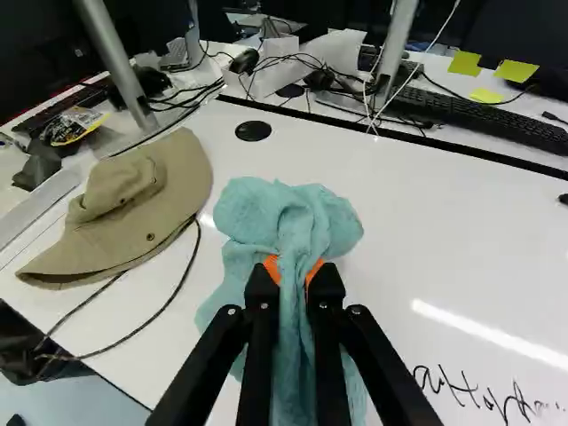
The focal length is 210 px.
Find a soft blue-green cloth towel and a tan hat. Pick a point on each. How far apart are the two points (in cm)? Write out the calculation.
Soft blue-green cloth towel: pixel (267, 216), depth ≈ 17.3 cm
Tan hat: pixel (145, 194), depth ≈ 34.1 cm
Difference across the image ≈ 22.2 cm
Depth difference = 34.1 − 17.3 = 16.8 cm
Total distance = √(difference across the image² + depth difference²) = √(22.2² + 16.8²) = 27.8 cm
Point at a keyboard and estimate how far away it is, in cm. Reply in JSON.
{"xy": [468, 114], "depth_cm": 49.4}
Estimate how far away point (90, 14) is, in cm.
36.9
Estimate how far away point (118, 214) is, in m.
0.324
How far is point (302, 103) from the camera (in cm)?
58.5
